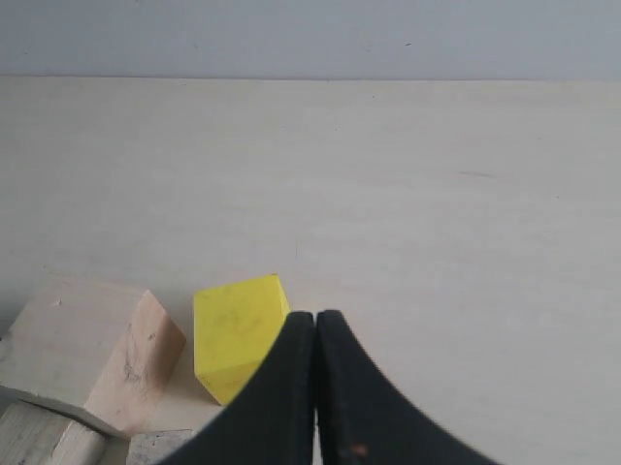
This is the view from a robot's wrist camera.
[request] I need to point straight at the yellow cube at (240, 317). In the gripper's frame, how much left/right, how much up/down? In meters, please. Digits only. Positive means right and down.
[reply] (-0.044, 0.099)
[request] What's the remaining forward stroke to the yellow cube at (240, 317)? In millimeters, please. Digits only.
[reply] 169
